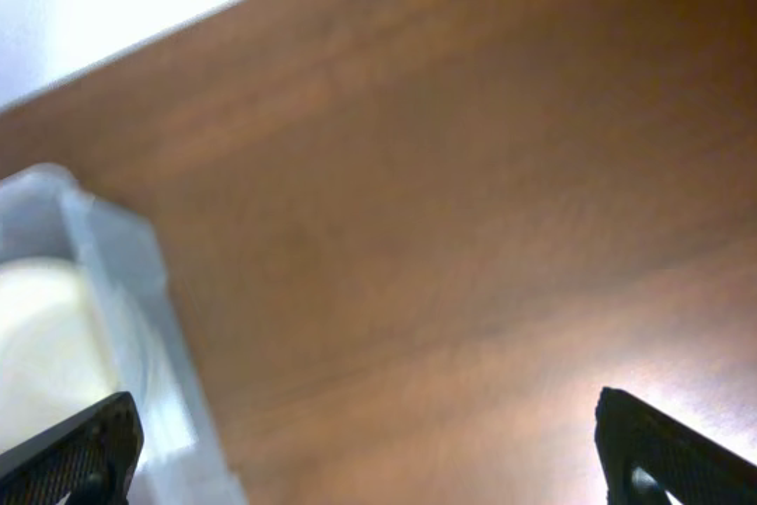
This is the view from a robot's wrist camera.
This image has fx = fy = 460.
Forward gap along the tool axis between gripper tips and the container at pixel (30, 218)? 303 mm
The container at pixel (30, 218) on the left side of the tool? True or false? true
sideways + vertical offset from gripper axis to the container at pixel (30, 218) 293 mm left and 68 mm down
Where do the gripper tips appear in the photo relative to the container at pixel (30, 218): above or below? below
